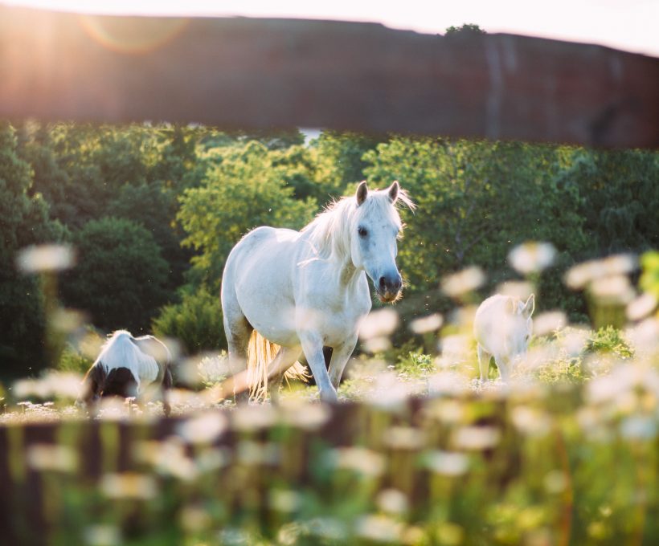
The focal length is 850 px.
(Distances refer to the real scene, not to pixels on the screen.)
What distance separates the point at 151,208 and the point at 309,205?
919 centimetres

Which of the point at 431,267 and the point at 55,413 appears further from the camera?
the point at 431,267

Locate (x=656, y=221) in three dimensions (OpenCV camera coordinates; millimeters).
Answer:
(10816, -1712, 28000)

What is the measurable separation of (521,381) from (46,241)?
2593cm

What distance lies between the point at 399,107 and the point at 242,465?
0.71 meters

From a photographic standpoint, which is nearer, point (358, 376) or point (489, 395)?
point (489, 395)

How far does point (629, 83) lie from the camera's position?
183 centimetres

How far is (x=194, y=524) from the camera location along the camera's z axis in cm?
124

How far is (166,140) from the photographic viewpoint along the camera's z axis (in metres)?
38.6

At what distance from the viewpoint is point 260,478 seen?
4.31ft

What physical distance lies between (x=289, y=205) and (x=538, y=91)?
28381 mm

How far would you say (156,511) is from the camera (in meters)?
1.25

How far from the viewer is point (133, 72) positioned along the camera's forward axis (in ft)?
4.64

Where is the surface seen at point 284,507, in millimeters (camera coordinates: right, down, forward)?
(-67, 350, 1267)

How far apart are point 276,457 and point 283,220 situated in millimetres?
27054

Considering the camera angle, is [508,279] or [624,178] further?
[624,178]

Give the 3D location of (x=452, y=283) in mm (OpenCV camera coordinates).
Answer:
(555, 45, 3814)

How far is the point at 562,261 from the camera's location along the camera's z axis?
24984 millimetres

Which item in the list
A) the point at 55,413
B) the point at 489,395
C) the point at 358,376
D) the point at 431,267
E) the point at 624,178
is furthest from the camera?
the point at 624,178

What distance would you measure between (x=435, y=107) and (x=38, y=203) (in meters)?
30.3

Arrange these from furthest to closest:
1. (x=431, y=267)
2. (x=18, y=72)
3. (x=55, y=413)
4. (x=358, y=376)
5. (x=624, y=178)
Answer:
(x=624, y=178)
(x=431, y=267)
(x=358, y=376)
(x=55, y=413)
(x=18, y=72)

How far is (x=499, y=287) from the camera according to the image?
74.3ft

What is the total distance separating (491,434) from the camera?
1.50m
